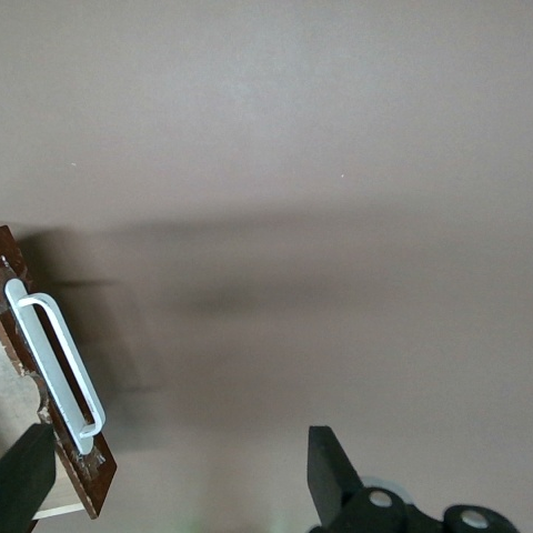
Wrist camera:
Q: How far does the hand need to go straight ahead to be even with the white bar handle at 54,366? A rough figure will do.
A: approximately 29 cm
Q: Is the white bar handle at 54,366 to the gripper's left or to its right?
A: left
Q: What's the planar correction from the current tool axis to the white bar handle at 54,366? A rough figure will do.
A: left 15 cm; down 10 cm
